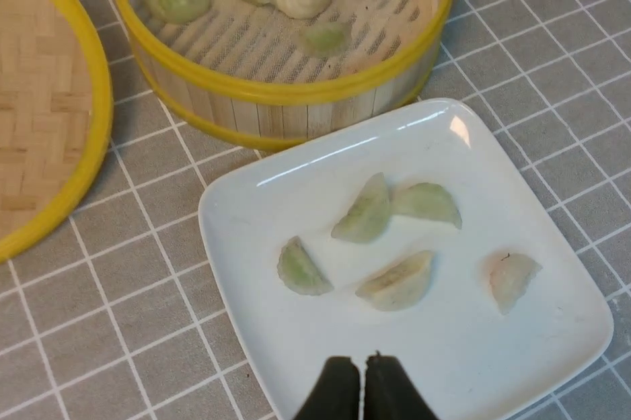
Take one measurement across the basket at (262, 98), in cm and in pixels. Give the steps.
Real span ~ 22.0 cm
Edge pixels: (144, 75), (428, 75)
Apparent span = 428 - 144 = 284 px
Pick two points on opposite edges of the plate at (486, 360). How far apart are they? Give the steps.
Real span ~ 23.6 cm
Edge pixels: (247, 354), (544, 210)
Apparent span = sqrt((544 - 247)**2 + (354 - 210)**2) = 330 px
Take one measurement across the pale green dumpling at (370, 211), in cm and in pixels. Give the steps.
Real span ~ 4.6 cm
Edge pixels: (350, 241), (387, 189)
Apparent span = sqrt((387 - 350)**2 + (241 - 189)**2) = 64 px
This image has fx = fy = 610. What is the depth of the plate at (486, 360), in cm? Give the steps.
Depth = focal length * real span / apparent span = 610 * 23.6 / 330 = 43.6 cm
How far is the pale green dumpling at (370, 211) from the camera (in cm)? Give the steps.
Depth = focal length * real span / apparent span = 610 * 4.6 / 64 = 43.8 cm
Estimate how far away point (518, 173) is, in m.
0.46
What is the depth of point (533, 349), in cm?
41.7
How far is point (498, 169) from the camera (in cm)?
46.1
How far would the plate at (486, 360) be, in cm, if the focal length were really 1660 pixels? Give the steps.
Depth = focal length * real span / apparent span = 1660 * 23.6 / 330 = 118.7 cm
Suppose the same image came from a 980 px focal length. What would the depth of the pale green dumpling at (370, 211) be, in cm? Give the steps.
Depth = focal length * real span / apparent span = 980 * 4.6 / 64 = 70.4 cm
